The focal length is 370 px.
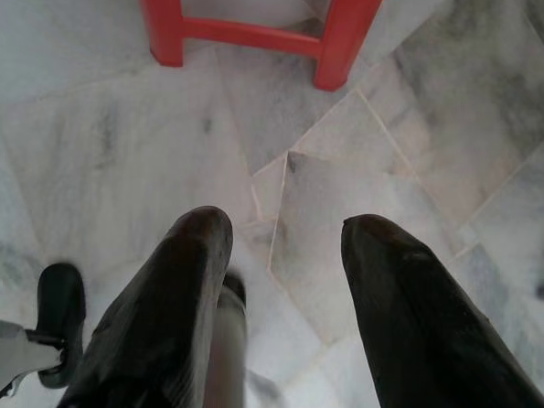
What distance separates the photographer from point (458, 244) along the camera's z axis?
0.684 meters

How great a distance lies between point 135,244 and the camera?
2.079 ft

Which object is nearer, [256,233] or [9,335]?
[9,335]

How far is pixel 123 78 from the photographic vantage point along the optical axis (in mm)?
642

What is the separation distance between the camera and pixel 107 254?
62.9 cm

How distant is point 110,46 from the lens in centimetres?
64.2

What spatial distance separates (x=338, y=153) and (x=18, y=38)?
594 mm

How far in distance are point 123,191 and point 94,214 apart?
0.063 metres

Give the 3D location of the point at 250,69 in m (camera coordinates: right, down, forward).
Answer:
(-0.039, -0.240, 0.660)

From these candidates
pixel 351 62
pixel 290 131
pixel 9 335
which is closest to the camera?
pixel 9 335

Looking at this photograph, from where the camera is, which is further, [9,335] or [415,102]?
[415,102]

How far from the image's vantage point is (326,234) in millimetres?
662

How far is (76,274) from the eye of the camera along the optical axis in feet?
2.025

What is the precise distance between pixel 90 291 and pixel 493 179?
0.751 metres

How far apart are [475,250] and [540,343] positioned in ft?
0.694

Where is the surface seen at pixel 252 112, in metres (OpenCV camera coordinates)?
(-0.034, -0.163, 0.658)

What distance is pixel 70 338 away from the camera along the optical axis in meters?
0.574

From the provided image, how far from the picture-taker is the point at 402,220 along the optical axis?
676 mm

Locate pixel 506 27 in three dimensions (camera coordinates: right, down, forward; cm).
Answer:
(44.8, -33.7, 70.9)

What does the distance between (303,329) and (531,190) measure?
0.500 metres

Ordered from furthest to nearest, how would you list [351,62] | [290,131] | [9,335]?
[290,131]
[351,62]
[9,335]

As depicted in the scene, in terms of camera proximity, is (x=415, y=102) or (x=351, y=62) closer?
(x=351, y=62)

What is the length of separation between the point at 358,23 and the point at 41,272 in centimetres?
62.8
